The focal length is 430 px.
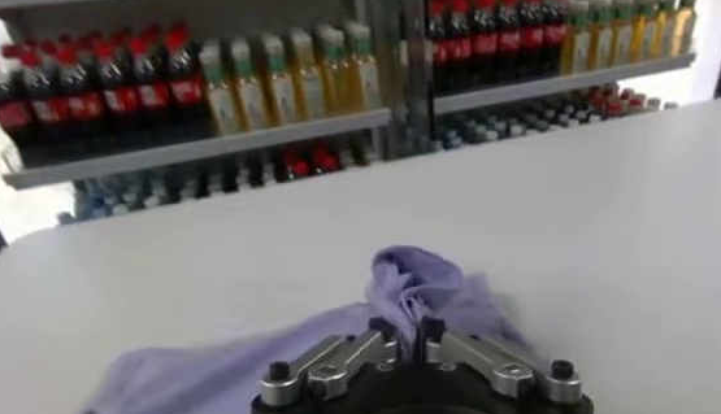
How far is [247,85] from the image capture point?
102.2 centimetres

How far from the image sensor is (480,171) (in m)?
0.554

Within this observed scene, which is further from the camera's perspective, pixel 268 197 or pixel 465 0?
pixel 465 0

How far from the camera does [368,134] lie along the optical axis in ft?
4.471

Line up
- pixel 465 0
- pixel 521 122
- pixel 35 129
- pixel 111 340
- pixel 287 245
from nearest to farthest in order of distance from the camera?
pixel 111 340
pixel 287 245
pixel 35 129
pixel 465 0
pixel 521 122

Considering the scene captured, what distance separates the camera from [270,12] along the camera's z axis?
1253 mm

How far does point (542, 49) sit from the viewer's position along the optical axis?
1.172 metres

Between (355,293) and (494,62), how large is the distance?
3.233 feet

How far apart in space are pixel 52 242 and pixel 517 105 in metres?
1.324

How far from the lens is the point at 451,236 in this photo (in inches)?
16.95

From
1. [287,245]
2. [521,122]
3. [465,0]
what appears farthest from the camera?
[521,122]

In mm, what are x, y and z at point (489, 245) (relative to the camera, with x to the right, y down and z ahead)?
(125, 38, 409)

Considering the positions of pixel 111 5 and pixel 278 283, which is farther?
pixel 111 5

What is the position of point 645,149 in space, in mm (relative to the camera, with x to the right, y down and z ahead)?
(387, -78, 563)

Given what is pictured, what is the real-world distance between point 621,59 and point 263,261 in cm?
127.3

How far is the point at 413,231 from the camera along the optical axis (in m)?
0.449

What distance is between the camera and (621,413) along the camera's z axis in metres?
0.244

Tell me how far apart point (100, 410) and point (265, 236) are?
0.226 m

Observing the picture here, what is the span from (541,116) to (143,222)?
1.238 m

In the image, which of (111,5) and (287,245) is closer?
(287,245)

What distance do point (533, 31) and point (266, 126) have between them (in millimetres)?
744

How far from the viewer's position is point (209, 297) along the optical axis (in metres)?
0.389

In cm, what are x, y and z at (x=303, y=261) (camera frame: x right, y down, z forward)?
(-5.6, 5.4, 42.4)
